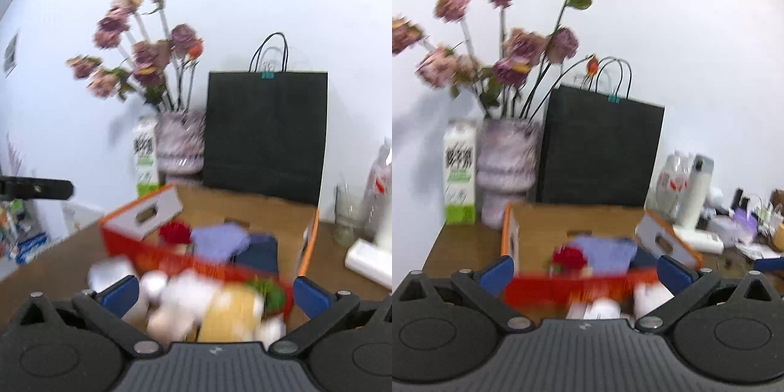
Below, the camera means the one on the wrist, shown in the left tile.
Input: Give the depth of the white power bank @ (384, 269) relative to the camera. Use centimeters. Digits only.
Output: 27.9
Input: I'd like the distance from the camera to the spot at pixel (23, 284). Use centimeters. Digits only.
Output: 33.1
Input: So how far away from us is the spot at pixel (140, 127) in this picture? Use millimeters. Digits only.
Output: 609
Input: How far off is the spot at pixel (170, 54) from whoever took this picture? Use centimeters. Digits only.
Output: 41.8
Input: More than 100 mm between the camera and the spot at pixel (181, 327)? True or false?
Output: true
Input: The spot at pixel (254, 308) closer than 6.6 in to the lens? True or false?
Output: false
